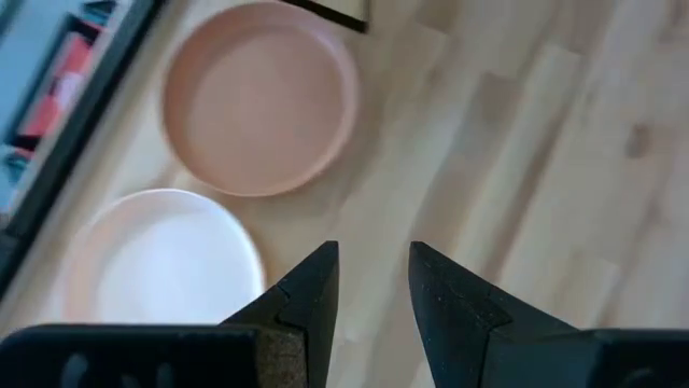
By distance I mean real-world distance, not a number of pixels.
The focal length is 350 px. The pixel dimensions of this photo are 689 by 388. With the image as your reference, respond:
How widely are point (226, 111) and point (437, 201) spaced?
0.719ft

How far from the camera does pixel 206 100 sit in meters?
0.341

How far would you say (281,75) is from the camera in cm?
33.9

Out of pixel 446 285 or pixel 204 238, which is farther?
pixel 204 238

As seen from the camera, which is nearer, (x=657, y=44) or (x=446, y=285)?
(x=446, y=285)

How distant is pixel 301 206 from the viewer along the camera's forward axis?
32.5cm

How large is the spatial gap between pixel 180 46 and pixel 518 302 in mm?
363

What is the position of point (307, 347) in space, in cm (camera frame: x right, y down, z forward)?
(-0.7, 2.6, 5.9)

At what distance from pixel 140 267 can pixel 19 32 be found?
3.875ft

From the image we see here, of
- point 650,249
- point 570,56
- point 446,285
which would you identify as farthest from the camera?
point 570,56

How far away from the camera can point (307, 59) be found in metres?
0.339

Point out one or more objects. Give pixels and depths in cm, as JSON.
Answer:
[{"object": "pale plate", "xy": [162, 259], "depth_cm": 32.7}, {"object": "peach plate", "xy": [261, 97], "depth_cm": 33.9}]

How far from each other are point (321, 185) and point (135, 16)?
0.253m

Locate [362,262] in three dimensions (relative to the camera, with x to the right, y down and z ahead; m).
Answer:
(0.014, 0.059, 0.315)

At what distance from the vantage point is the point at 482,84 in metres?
0.327

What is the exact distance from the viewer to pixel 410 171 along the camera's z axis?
0.322m

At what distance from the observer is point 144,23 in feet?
1.137

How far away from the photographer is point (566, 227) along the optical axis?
12.11 inches
